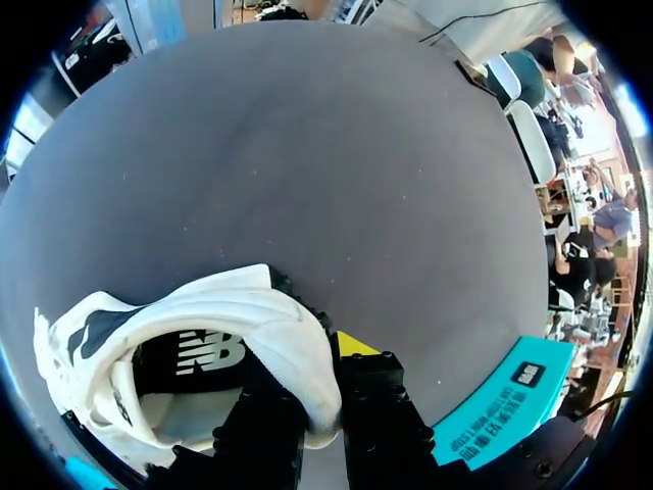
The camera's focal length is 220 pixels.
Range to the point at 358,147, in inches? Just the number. 7.5
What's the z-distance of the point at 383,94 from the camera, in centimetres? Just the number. 20.7
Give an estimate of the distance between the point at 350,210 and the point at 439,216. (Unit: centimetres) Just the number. 10.8
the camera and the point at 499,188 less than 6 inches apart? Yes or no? No.
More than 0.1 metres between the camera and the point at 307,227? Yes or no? Yes.
